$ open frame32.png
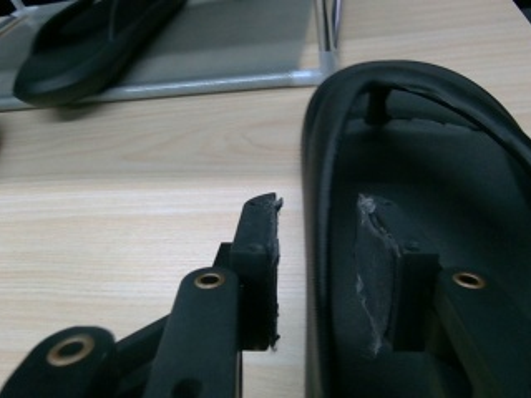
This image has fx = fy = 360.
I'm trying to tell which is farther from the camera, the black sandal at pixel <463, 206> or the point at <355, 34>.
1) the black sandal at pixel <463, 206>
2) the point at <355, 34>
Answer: 2
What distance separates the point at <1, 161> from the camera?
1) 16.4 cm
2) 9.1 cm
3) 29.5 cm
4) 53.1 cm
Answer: 3
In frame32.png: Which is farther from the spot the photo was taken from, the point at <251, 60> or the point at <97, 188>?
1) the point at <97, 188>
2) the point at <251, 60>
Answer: 2
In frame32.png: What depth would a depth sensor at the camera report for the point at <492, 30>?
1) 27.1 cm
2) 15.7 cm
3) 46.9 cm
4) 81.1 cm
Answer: 1
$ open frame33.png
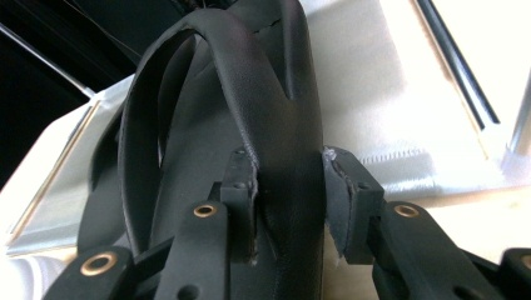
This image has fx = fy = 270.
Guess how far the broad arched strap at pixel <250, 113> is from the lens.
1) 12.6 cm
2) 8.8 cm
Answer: 2
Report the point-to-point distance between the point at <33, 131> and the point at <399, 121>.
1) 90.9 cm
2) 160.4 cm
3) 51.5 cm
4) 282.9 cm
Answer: 2
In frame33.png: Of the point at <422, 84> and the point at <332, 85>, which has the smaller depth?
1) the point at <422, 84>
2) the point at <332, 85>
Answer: 1
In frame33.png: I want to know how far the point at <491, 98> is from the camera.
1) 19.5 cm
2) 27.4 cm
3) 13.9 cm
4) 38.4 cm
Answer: 3
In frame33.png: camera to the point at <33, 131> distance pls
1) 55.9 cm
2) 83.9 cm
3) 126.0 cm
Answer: 3
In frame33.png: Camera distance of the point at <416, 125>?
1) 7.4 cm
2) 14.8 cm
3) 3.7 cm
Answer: 2
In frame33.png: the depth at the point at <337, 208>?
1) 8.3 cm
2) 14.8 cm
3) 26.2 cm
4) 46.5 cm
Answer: 1
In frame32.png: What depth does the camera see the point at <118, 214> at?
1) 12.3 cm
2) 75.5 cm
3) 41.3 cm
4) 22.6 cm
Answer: 4
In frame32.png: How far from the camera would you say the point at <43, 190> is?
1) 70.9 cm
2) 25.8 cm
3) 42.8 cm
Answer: 2
